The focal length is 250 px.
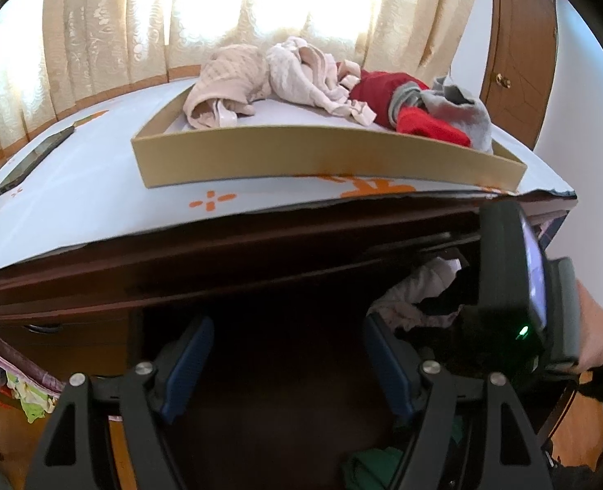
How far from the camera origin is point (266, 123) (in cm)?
18.9

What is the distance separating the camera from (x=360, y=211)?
11.9cm

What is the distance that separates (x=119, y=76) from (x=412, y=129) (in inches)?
24.53

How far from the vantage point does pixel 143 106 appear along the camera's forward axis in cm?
26.4

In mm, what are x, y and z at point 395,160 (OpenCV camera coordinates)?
(53, -48, 128)

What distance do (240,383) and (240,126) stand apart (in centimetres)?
19.1

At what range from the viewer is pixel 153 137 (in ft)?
0.314

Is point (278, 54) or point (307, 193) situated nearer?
point (307, 193)

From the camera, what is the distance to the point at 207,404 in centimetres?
16.5

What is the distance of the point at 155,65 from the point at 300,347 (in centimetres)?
62.6

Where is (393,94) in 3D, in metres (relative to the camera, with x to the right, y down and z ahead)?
(0.087, -0.139, 0.190)

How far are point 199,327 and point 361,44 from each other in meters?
0.720

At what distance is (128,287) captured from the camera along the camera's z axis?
98mm

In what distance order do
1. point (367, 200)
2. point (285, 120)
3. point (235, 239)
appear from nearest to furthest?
point (235, 239), point (367, 200), point (285, 120)

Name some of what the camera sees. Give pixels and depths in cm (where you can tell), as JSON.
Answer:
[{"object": "tabletop", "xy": [89, 185], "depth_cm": 11.5}, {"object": "tray", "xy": [294, 161], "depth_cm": 12.1}, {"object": "phone", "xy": [34, 161]}]

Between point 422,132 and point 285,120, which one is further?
point 285,120

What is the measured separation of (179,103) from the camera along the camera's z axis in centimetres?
17.2

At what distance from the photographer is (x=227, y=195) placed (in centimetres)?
10.6
